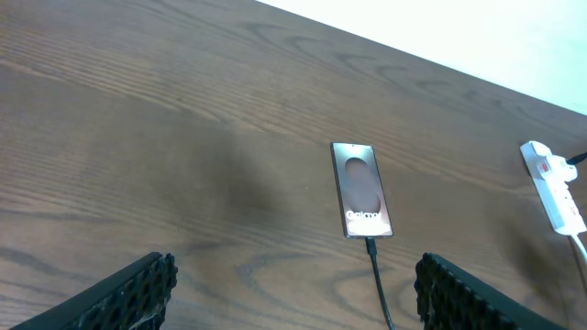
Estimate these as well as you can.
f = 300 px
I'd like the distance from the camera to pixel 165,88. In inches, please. 18.1 inches
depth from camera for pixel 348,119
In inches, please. 21.5 inches
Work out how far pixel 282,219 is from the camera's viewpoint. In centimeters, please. 41.2 centimeters
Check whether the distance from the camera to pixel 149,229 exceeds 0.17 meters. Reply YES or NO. YES
